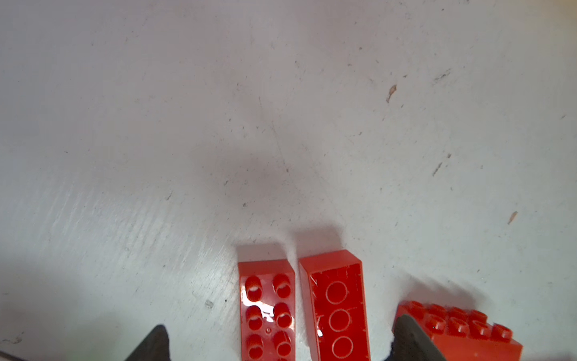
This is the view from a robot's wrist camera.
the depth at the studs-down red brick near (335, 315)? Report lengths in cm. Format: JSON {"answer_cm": 15.6}
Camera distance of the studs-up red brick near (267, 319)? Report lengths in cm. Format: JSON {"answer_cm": 14.9}
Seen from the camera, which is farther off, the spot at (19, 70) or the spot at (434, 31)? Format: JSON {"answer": "spot at (434, 31)"}
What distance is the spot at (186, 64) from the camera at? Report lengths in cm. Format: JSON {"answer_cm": 14.5}
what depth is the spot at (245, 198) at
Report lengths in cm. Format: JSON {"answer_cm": 15.9}
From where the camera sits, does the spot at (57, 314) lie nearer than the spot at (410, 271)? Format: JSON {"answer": true}
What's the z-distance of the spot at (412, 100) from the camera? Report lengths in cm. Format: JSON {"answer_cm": 18.0}
